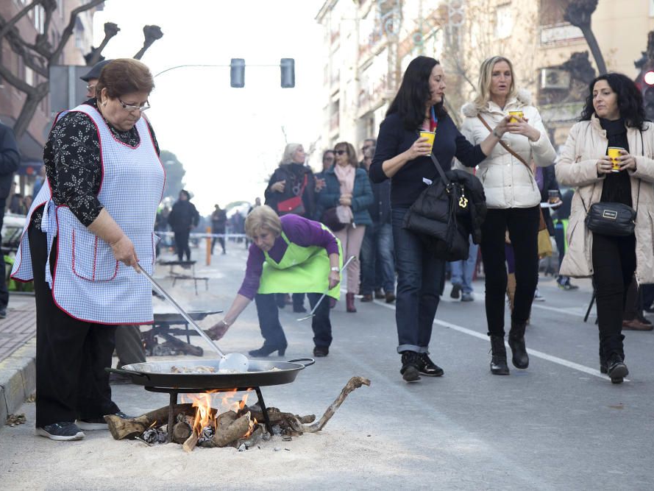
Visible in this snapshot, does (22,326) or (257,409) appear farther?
(22,326)

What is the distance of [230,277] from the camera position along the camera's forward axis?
74.0 feet

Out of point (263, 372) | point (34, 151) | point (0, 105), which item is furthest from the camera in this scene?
point (34, 151)

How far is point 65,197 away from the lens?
16.1 ft

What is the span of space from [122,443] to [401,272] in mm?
2592

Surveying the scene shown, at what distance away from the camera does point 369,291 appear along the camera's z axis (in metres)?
14.2

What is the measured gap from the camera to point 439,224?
6780 millimetres

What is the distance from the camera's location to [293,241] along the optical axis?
822 centimetres

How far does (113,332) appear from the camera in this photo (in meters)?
5.36

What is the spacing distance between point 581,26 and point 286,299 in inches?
475

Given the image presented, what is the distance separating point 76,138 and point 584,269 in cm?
351

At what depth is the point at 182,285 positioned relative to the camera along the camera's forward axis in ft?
63.0

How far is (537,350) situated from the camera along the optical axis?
8.77 m

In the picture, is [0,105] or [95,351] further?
[0,105]

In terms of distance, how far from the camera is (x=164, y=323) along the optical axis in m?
8.14

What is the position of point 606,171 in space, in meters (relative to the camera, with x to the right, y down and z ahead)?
(1.75, -0.47, 6.82)

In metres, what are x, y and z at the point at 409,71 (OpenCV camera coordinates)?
(0.53, -1.12, 7.02)

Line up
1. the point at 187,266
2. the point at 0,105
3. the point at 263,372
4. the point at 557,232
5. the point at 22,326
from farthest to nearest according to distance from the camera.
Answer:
the point at 0,105, the point at 187,266, the point at 557,232, the point at 22,326, the point at 263,372

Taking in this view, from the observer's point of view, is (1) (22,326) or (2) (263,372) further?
(1) (22,326)

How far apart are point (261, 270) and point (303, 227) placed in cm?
46

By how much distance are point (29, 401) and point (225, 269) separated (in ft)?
66.4

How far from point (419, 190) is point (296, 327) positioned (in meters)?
4.07

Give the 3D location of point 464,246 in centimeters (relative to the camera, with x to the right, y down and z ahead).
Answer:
(87, 0, 689)
